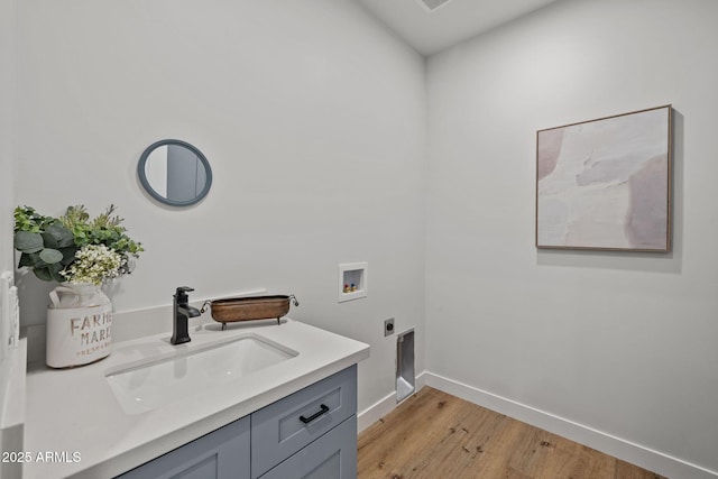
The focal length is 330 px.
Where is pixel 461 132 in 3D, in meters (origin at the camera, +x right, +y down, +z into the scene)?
(0.75, -0.78, 2.37)

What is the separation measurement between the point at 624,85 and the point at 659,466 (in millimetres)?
1984

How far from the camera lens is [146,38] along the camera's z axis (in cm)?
115

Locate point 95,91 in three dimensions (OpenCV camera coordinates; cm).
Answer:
(-85, -48, 105)

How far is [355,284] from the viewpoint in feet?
6.61

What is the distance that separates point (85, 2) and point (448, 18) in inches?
75.6

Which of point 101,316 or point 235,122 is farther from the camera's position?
point 235,122

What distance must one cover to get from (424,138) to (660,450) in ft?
7.59

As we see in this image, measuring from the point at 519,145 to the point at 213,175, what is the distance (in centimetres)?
184

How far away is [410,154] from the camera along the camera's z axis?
2395mm

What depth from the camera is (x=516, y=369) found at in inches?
84.6

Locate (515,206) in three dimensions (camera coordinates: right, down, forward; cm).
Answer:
(102, -21, 212)

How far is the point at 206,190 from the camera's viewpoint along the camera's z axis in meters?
1.30

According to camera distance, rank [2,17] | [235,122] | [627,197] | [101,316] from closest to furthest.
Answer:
[2,17]
[101,316]
[235,122]
[627,197]

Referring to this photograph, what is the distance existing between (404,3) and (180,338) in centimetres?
217

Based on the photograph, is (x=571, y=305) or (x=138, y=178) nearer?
(x=138, y=178)

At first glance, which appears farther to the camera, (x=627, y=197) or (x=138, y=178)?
(x=627, y=197)

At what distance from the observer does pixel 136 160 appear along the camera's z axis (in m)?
1.13

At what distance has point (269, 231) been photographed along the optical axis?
1.53 metres

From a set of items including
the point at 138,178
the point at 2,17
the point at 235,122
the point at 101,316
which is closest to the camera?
the point at 2,17

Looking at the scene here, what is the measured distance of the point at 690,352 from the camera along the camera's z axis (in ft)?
5.23

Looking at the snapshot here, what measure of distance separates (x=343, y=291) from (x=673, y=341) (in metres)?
1.71

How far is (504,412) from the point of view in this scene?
2.19 meters
